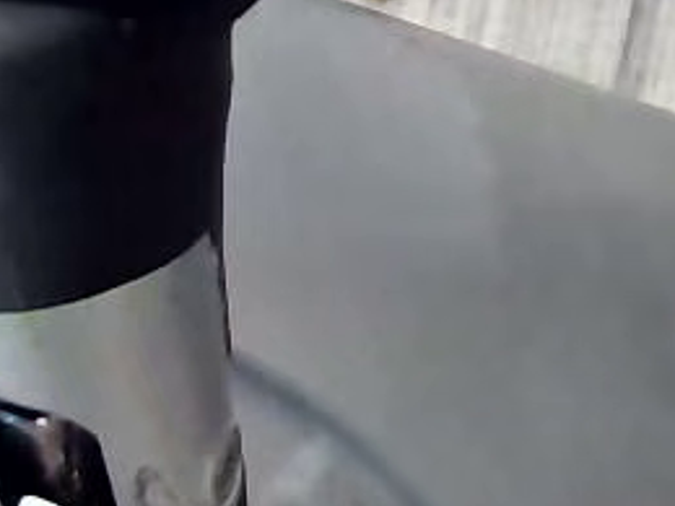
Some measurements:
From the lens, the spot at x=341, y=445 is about 20.9 cm away.
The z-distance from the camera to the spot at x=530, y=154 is 23.6 cm.
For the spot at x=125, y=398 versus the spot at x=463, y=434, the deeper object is the spot at x=463, y=434.
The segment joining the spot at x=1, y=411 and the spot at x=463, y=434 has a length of 17.5 cm.
